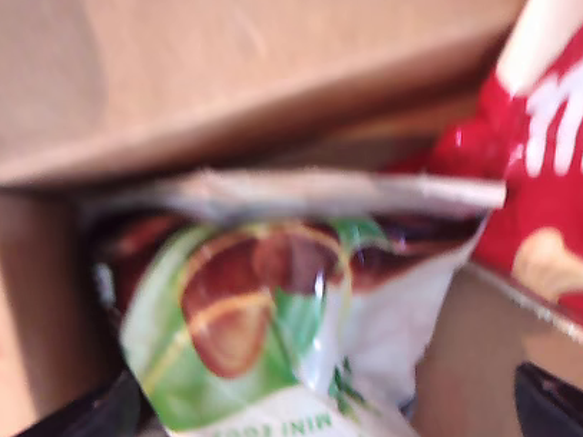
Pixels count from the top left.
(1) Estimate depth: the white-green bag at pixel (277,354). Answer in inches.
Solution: Its depth is about 5.2 inches.
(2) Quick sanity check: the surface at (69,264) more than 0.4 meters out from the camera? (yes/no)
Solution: No.
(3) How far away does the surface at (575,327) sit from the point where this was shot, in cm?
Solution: The surface at (575,327) sits about 17.6 centimeters away.
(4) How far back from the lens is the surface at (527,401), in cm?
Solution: 12.3 centimeters or so.
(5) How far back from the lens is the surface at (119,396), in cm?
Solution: Estimated at 12.1 centimeters.
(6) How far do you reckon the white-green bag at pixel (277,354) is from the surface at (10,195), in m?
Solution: 0.070 meters
